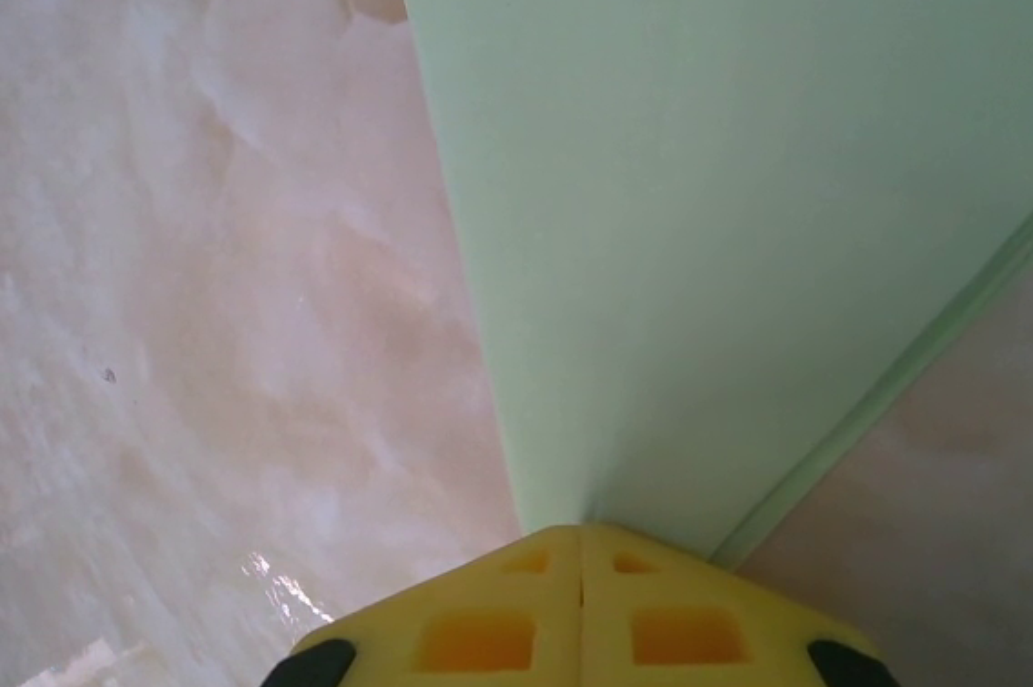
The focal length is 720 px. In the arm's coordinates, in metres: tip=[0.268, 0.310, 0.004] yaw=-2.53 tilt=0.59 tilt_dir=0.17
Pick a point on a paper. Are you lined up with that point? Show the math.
Paper: at (764, 124)
Going straight down, the gripper lands at: (591, 559)
Error right in the picture ≈ 0.020 m
Error up in the picture ≈ 0.055 m
Picture right, in the arm's axes = (cos(yaw), sin(yaw)) = (cos(-2.53), sin(-2.53)) = (-0.819, -0.574)
Picture up, in the arm's axes = (-sin(yaw), cos(yaw)) = (0.574, -0.819)
Move = error right * picture right + error up * picture up = 0.020 * (-0.819, -0.574) + 0.055 * (0.574, -0.819) = (0.015, -0.057) m
Goal = tip + move = (0.268, 0.310) + (0.015, -0.057) = (0.283, 0.253) m
Length of the move = sqrt(0.015^2 + (-0.057)^2) = 0.059 m
Lined up (within 0.02 m)? 0.059 >= 0.02, so no
